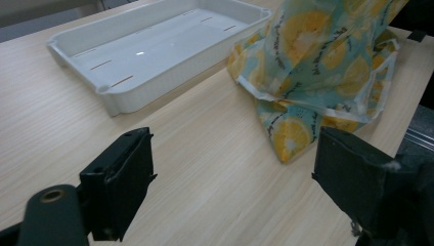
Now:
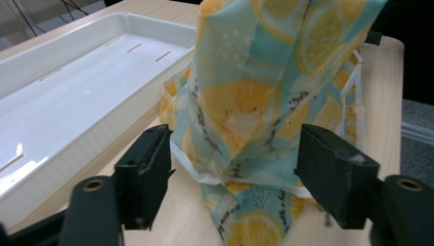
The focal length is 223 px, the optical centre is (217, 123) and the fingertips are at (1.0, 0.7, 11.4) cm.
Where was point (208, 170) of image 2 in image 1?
[268, 91]
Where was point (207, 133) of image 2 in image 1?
[278, 54]
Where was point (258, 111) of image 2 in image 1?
[316, 30]
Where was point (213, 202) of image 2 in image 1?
[265, 115]
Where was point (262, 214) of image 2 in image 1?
[300, 121]
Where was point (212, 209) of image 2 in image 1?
[265, 119]
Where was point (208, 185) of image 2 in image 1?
[265, 102]
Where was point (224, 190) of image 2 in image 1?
[275, 107]
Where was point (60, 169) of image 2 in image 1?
[157, 87]
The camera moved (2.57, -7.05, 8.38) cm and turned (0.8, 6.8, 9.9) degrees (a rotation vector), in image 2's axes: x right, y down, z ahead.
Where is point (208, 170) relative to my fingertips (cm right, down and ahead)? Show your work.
Same point in image 1: (268, 91)
Lens distortion: small
With the camera's turn undone = (268, 91) rotated by (-0.8, -6.8, -9.9) degrees = (235, 89)
Disparity in y = 89 - 170 = -81 px
Pixels from centre = 89 - 123 = -34 px
Depth = (focal length * move down - pixels from centre * move ahead) / disparity = (223 * (-7.05) - (-34) * 8.38) / (-81) = (-1572.15 - (-284.92)) / (-81) = -1287.23 / (-81) = 15.9 cm
Right of the camera = (x - centre x) * depth / focal length = (208 - 217) * 15.9 / 223 = -0.6 cm
Down from the camera = (y - centre y) * depth / focal length = (170 - 123) * 15.9 / 223 = 3.4 cm
Offset = (right, down, depth) - fingertips = (-0.6, 3.4, 15.9) - (1.0, 0.7, 11.4) = (-1.6, 2.7, 4.5) cm
Between the fingers? no
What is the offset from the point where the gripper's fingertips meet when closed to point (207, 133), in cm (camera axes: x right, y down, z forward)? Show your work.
Same point in image 1: (278, 54)
Lens distortion: small
With the camera's turn undone = (278, 54) rotated by (-0.8, -6.8, -9.9) degrees = (238, 52)
Disparity in y = 52 - 133 = -81 px
Pixels from centre = 52 - 123 = -71 px
Depth = (focal length * move down - pixels from centre * move ahead) / disparity = (223 * (-7.05) - (-71) * 8.38) / (-81) = (-1572.15 - (-594.98)) / (-81) = -977.17 / (-81) = 12.1 cm
Right of the camera = (x - centre x) * depth / focal length = (207 - 217) * 12.1 / 223 = -0.5 cm
Down from the camera = (y - centre y) * depth / focal length = (133 - 123) * 12.1 / 223 = 0.5 cm
Offset = (right, down, depth) - fingertips = (-0.5, 0.5, 12.1) - (1.0, 0.7, 11.4) = (-1.5, -0.2, 0.7) cm
Between the fingers? maybe
